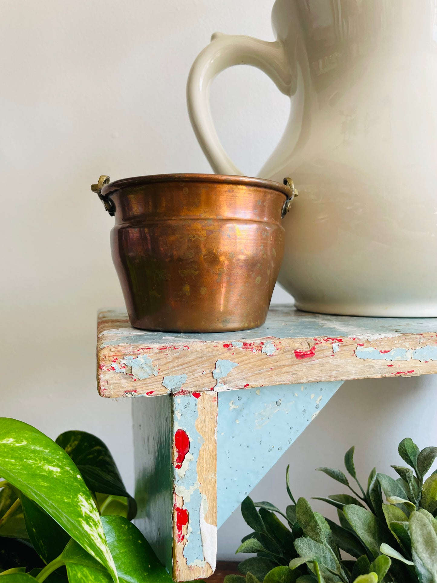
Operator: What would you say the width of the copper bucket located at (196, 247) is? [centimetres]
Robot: About 10.1 centimetres
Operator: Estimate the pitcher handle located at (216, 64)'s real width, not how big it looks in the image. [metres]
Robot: About 0.077 metres
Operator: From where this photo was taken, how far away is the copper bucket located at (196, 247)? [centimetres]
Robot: About 31.6 centimetres
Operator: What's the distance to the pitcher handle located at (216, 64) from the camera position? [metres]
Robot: About 0.419 metres
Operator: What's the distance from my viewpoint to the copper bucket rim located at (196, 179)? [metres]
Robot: About 0.314 metres
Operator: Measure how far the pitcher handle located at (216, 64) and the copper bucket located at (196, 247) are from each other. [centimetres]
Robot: About 18.0 centimetres
